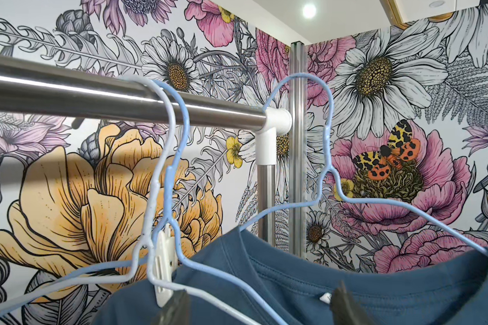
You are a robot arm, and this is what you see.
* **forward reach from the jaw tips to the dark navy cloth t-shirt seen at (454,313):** 0.06 meters.
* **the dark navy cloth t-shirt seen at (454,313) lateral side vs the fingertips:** Right.
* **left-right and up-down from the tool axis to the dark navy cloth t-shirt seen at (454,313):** 0.14 meters to the right; 0.09 meters down.
